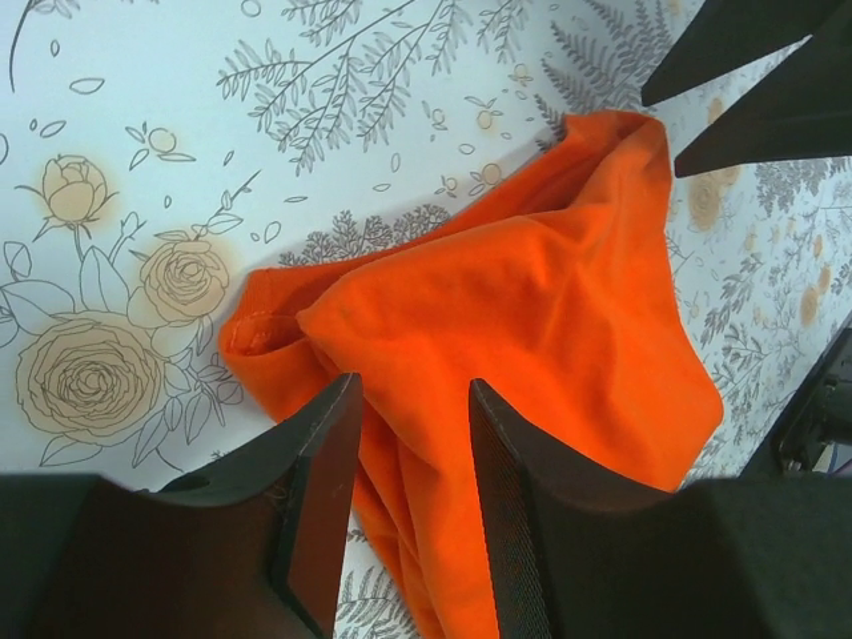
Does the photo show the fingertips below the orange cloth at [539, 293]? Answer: Yes.
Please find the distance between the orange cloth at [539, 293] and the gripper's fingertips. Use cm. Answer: It's 7.5 cm.
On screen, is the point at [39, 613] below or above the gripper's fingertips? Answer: The point at [39, 613] appears below the gripper's fingertips in the camera image.
